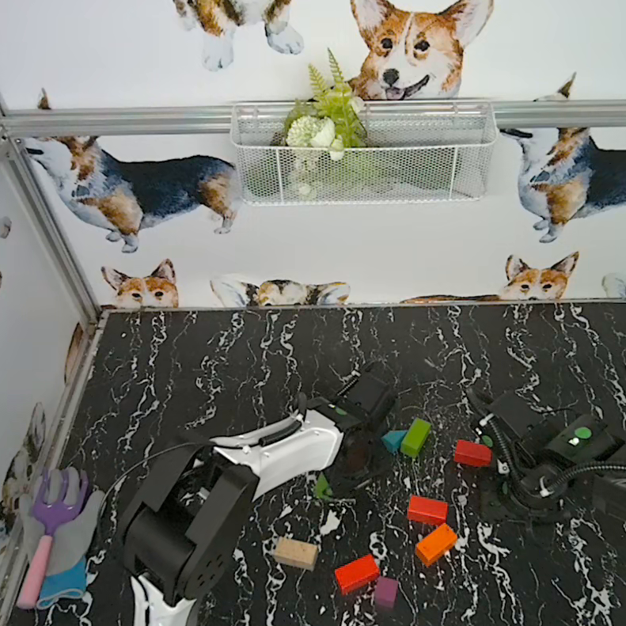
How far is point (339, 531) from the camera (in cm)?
92.9
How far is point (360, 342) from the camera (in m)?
1.189
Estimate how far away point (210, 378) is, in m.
1.128
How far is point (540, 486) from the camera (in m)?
0.580
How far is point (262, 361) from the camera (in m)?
1.157
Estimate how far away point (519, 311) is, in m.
1.242
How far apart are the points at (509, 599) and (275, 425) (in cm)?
46.9
